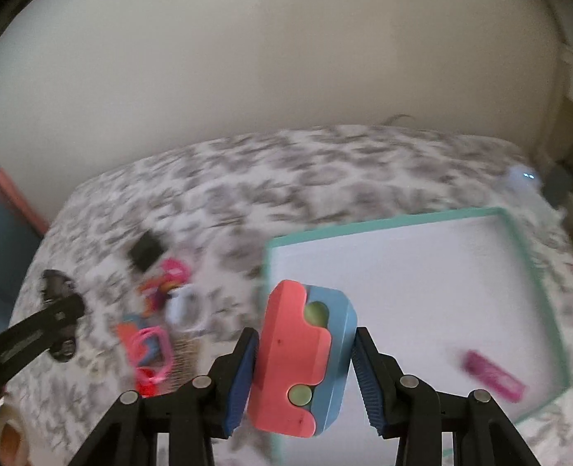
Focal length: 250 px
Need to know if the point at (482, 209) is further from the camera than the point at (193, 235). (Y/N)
N
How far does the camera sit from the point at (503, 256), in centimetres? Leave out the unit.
21.8
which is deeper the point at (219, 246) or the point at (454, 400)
point at (219, 246)
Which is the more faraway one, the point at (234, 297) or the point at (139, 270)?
point at (139, 270)
